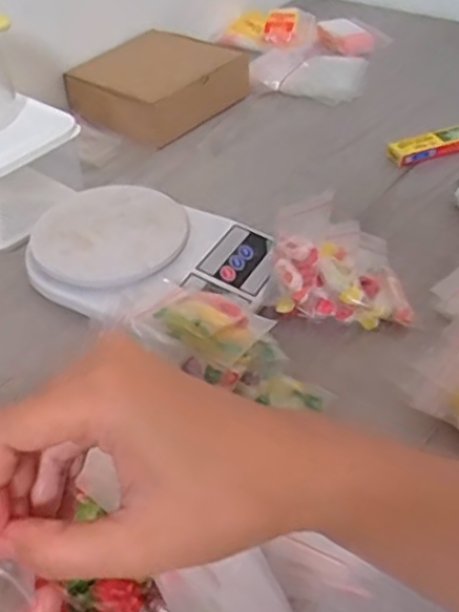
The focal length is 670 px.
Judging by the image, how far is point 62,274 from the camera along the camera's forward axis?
533 millimetres

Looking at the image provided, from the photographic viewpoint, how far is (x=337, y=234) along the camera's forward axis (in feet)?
1.729

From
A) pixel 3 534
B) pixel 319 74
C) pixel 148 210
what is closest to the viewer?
pixel 3 534

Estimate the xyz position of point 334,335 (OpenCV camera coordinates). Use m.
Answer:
(0.076, 0.020, 0.513)

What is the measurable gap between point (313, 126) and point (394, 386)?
15.74 inches

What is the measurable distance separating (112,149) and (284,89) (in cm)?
23.4

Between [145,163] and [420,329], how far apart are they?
32.7 cm

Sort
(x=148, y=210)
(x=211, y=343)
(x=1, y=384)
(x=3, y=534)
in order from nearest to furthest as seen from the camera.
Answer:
(x=3, y=534)
(x=211, y=343)
(x=1, y=384)
(x=148, y=210)

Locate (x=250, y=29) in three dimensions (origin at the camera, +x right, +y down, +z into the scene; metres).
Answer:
(0.030, -0.389, 0.931)

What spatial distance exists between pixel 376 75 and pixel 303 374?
1.496ft

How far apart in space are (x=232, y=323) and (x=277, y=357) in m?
0.054

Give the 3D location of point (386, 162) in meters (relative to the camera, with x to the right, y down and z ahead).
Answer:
(0.161, -0.152, 0.717)

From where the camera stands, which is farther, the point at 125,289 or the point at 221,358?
the point at 125,289

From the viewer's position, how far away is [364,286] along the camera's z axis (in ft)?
1.678

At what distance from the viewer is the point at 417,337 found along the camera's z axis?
20.03 inches

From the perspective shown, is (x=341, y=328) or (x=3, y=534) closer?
(x=3, y=534)

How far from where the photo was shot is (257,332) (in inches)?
17.78

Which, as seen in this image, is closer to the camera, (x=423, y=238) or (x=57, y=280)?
(x=57, y=280)

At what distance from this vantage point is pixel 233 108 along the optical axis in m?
0.761

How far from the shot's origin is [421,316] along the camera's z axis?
0.518 metres

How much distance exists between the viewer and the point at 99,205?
0.593 metres

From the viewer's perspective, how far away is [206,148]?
0.720 meters

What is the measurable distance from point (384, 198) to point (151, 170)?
9.10 inches
